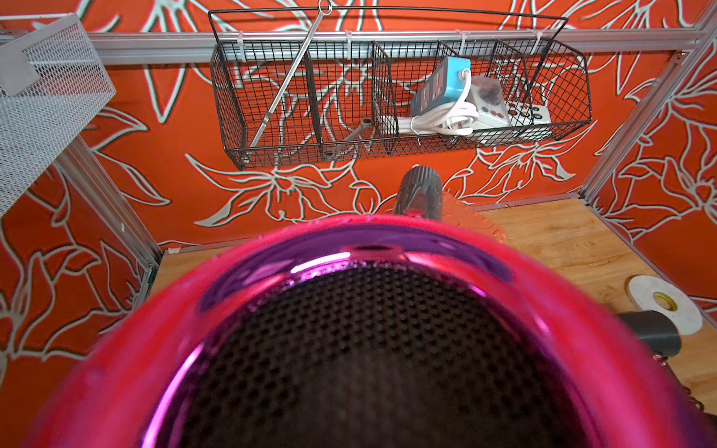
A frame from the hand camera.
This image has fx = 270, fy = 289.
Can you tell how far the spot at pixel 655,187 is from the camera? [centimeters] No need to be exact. 66 centimeters
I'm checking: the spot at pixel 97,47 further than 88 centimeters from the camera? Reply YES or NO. NO
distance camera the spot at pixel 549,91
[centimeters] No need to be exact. 55 centimeters
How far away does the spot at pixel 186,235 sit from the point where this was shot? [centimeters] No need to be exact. 61 centimeters
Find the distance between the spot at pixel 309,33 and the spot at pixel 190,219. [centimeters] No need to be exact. 43 centimeters
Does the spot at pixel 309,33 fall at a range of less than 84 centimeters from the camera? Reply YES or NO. YES
